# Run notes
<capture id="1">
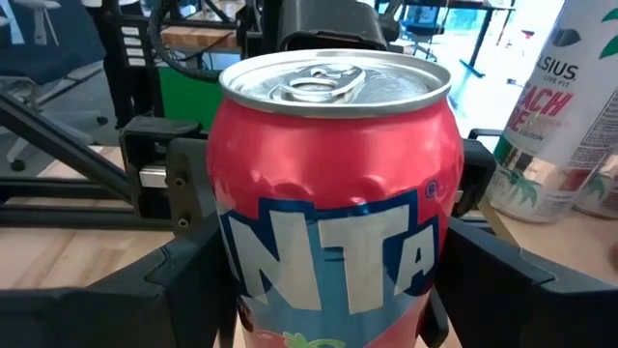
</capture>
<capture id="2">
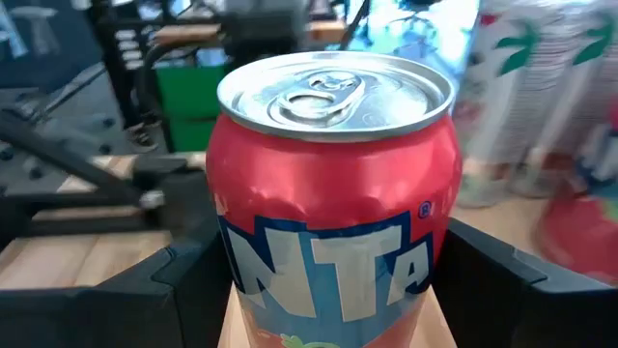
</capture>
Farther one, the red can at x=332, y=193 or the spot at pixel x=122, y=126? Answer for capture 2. The spot at pixel x=122, y=126
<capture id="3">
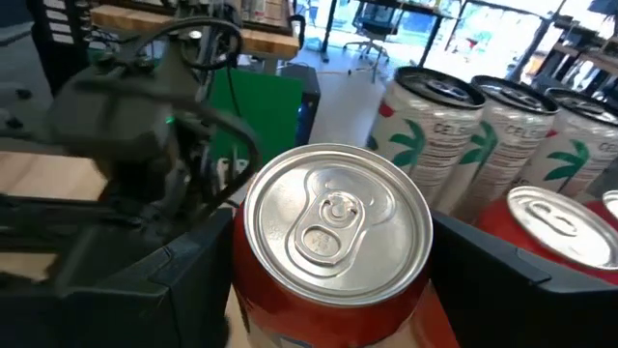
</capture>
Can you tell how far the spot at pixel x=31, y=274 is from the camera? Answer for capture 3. Roughly 0.351 m
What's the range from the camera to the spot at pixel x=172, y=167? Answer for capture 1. Roughly 0.136 m
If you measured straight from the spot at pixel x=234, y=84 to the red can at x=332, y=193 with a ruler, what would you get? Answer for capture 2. Roughly 0.037 m
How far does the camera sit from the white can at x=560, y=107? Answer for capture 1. Roughly 0.172 m
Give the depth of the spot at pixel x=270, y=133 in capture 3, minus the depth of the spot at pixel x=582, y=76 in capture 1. 1.251 m
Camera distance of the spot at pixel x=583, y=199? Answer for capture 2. Roughly 0.178 m
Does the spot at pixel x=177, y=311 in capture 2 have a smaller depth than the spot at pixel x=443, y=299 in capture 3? Yes
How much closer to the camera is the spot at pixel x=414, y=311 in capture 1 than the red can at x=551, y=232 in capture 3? 0.068 m
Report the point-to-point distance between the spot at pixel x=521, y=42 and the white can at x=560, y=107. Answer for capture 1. Roughly 4.750 m
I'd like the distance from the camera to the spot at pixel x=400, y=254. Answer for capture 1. Roughly 0.069 m
